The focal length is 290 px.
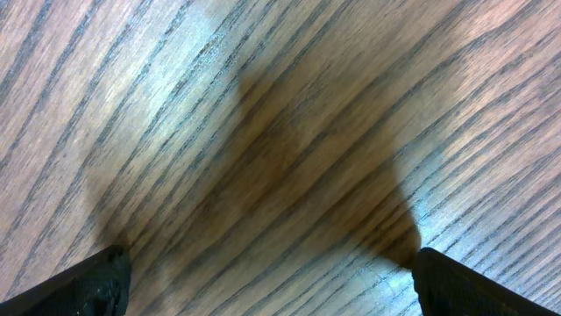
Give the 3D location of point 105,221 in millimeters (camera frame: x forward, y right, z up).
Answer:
(94, -57, -21)

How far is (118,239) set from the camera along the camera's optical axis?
95mm

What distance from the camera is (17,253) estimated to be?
3.79 inches

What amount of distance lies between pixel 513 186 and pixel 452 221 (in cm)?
2.2

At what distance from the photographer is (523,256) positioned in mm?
99

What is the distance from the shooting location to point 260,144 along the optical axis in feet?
0.29

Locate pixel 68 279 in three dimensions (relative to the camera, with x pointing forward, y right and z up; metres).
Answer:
(0.069, -0.051, -0.030)

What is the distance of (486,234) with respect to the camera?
97 mm

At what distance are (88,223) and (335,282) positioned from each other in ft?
0.28

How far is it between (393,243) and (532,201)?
48mm

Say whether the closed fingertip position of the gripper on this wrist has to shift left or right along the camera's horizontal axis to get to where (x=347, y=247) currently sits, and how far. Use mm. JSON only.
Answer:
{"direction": "right", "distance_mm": 24}

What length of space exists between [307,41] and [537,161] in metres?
0.08

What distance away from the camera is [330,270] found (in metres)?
0.10

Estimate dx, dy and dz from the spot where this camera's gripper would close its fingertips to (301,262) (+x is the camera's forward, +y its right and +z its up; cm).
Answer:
(0.4, 0.8, -0.2)

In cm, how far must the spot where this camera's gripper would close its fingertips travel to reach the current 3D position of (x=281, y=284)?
1.2

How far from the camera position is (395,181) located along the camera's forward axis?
0.09 metres

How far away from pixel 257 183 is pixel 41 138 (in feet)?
0.22

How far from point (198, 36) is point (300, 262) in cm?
7.9

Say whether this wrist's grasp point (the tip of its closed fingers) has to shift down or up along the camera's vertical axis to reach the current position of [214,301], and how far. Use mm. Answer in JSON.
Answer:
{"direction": "down", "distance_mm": 18}

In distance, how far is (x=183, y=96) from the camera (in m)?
0.08

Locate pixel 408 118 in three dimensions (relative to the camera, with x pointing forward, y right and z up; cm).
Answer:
(8.6, 3.9, 1.1)

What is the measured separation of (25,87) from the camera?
0.268ft
